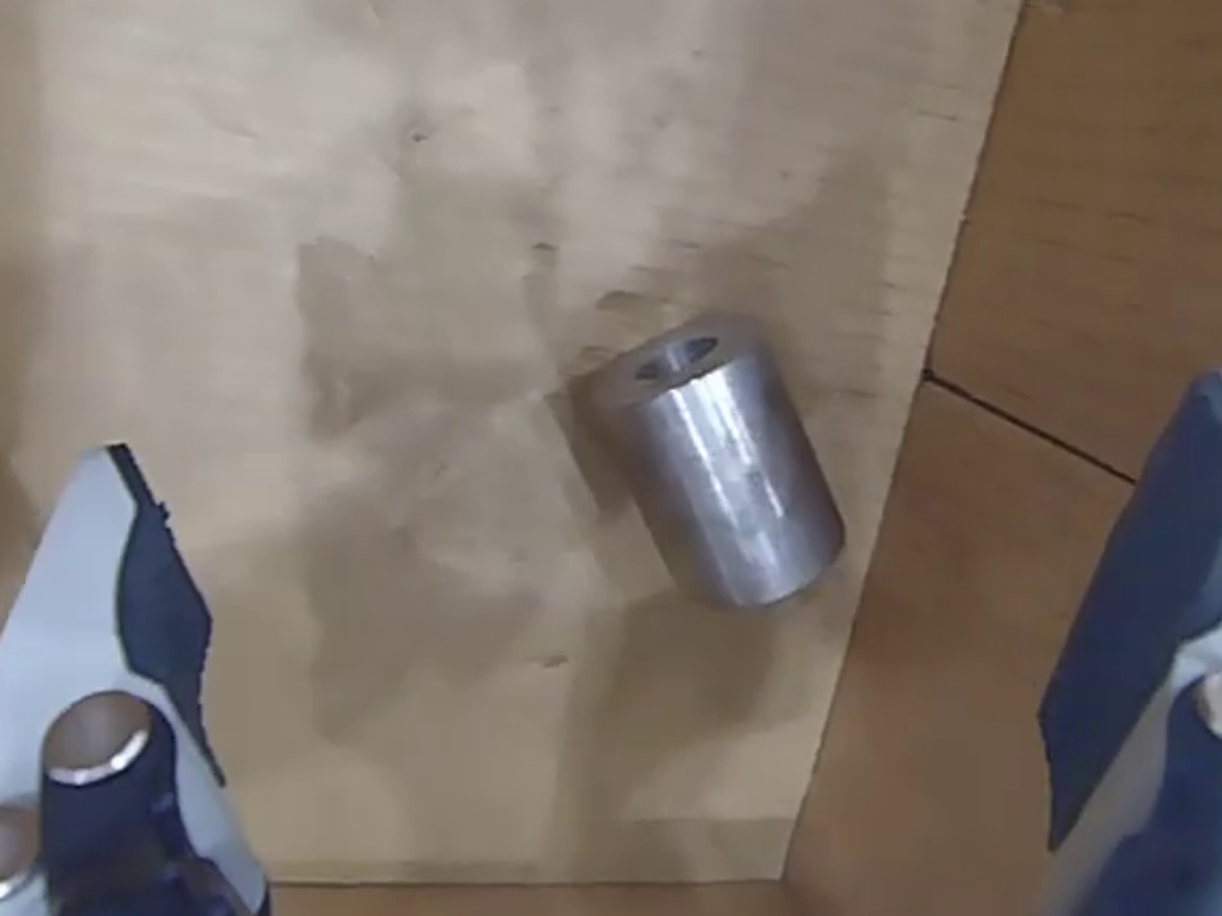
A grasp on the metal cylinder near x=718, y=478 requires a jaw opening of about 37 millimetres.
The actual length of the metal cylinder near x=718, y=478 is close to 59 millimetres.
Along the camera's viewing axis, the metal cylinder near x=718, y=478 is 203 millimetres out.
